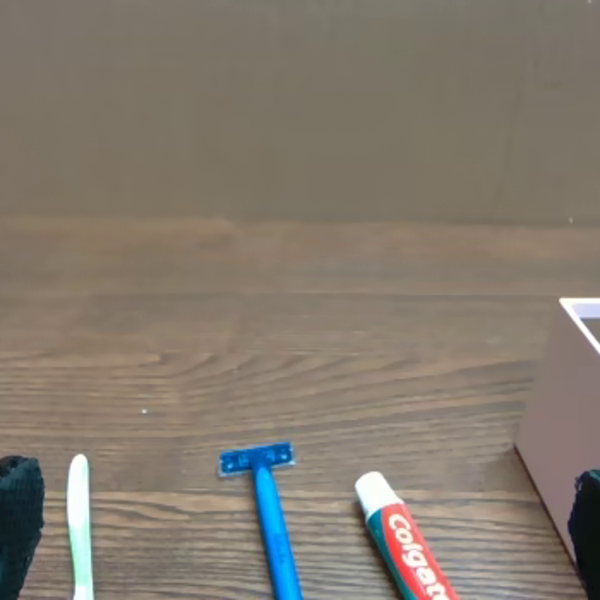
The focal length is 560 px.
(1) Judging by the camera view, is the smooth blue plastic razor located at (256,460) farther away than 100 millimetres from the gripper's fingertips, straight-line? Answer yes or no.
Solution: Yes.
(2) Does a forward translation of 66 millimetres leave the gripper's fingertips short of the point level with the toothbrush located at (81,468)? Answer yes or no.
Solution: Yes.
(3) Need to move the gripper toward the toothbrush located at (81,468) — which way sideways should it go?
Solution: left
